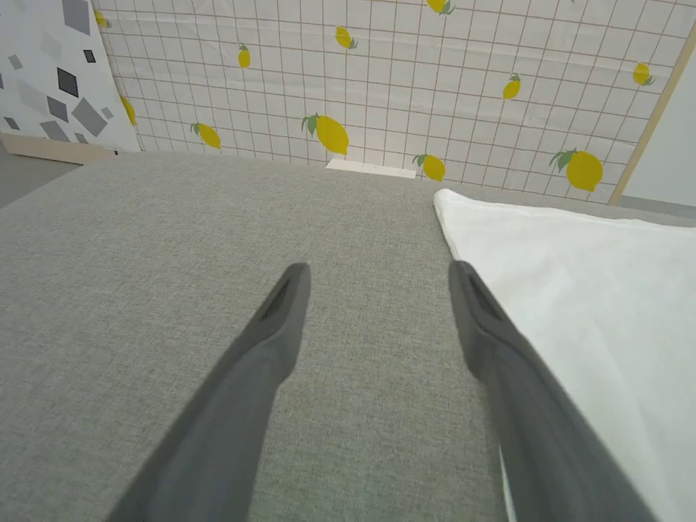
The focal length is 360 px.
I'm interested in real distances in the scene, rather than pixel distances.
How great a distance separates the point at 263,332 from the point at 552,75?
2.734ft

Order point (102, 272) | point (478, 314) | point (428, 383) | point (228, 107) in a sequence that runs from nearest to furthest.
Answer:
point (478, 314) → point (428, 383) → point (102, 272) → point (228, 107)

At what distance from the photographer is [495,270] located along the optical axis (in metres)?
0.242

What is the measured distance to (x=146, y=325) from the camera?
0.208 metres

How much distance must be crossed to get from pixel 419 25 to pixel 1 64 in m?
1.169

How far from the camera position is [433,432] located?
0.160 meters

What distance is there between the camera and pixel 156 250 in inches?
10.26

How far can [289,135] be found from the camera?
36.15 inches

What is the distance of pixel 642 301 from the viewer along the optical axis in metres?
0.219

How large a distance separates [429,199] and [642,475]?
0.794 ft

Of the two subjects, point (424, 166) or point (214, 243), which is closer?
point (214, 243)

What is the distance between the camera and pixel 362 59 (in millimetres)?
754

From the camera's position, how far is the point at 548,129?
744 millimetres

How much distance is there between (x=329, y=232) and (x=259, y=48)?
0.719 metres

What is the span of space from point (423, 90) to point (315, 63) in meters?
0.250

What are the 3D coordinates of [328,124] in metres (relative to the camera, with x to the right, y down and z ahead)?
(-0.047, -0.338, 0.870)

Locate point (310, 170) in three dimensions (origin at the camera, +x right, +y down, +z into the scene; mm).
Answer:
(-39, -96, 373)

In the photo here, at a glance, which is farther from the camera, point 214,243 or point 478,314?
point 214,243

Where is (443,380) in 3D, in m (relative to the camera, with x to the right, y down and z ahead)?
(0.048, 0.060, 0.179)

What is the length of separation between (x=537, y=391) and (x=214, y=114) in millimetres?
1033

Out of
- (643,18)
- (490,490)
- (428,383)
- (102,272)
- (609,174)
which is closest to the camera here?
(490,490)

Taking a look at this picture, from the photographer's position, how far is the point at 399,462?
0.151 meters

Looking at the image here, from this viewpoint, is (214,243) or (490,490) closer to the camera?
(490,490)
